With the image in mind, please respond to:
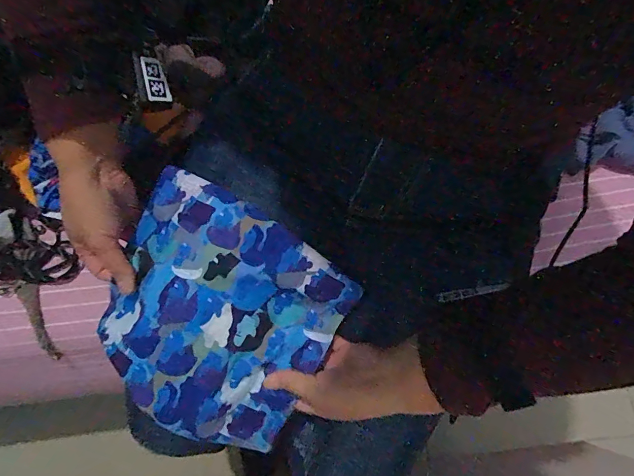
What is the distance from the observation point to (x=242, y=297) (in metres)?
0.357

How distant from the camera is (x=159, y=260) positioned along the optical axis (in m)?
0.362

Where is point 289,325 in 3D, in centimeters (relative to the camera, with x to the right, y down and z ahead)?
(-2.7, 8.7, 36.9)

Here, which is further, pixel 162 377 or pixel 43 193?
pixel 43 193

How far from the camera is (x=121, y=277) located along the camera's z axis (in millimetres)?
361

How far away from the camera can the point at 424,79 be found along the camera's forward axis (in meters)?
0.361

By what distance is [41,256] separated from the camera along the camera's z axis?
0.457 m

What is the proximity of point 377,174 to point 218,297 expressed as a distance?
0.198m

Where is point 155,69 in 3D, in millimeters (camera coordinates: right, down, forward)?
(-148, -154, 343)

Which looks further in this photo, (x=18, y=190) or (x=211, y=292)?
(x=18, y=190)

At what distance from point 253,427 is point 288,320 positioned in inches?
4.38

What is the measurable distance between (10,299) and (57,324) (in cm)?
6.2

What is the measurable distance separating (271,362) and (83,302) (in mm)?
269

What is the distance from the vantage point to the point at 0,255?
44.4 centimetres

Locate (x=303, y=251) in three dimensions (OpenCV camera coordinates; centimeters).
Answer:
(-1.3, 1.4, 37.1)

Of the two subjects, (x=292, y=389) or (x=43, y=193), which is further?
(x=43, y=193)

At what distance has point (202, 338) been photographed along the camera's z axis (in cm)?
34.6

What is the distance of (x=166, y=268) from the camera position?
356 millimetres

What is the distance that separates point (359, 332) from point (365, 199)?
0.436 ft

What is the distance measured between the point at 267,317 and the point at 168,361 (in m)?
0.098

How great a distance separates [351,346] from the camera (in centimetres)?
36.2
